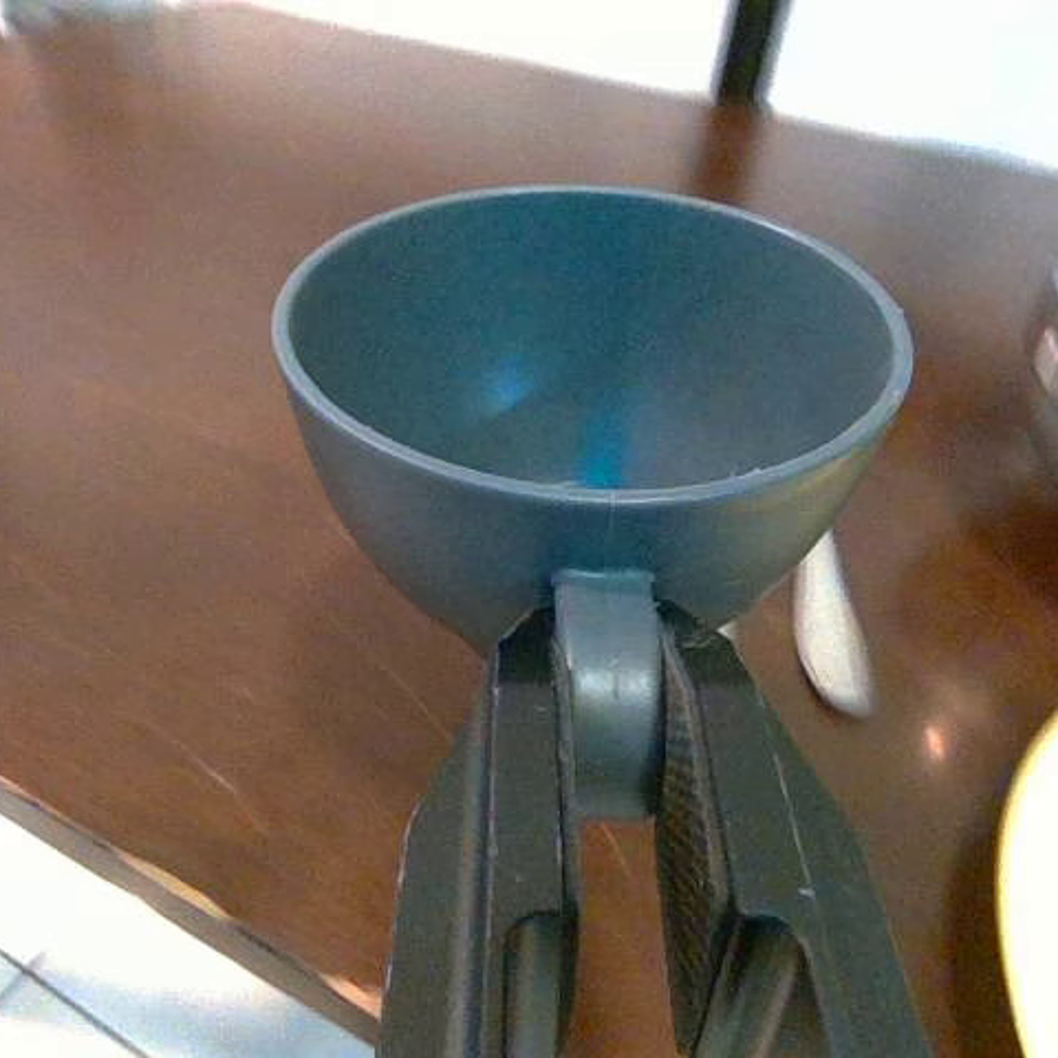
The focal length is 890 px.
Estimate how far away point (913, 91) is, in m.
0.62
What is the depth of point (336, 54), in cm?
68.4
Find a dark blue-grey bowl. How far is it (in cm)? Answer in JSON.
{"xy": [545, 380], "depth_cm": 18.3}
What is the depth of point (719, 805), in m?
0.07
